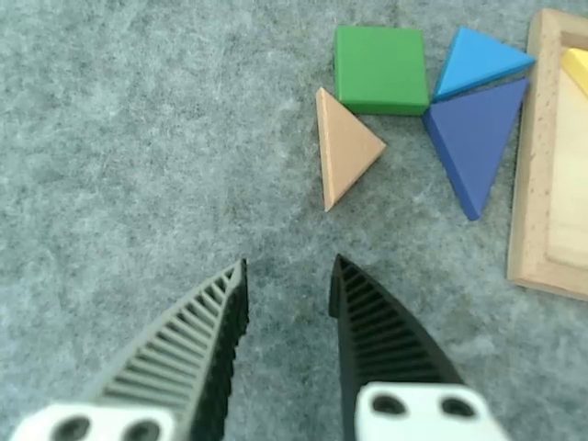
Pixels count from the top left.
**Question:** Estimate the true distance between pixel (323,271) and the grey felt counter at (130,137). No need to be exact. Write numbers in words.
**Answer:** Eighty-eight millimetres

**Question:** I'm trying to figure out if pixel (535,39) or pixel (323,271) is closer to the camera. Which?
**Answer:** Pixel (323,271)

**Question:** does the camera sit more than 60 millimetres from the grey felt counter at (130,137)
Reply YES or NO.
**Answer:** YES

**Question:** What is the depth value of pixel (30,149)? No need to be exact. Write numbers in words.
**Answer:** One hundred fifty-one millimetres

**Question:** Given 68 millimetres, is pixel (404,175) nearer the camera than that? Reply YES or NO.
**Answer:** NO

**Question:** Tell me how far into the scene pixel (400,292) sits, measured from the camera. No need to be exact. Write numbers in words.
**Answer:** One hundred fifty-two millimetres

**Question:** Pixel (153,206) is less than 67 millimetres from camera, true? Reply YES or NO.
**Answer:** NO

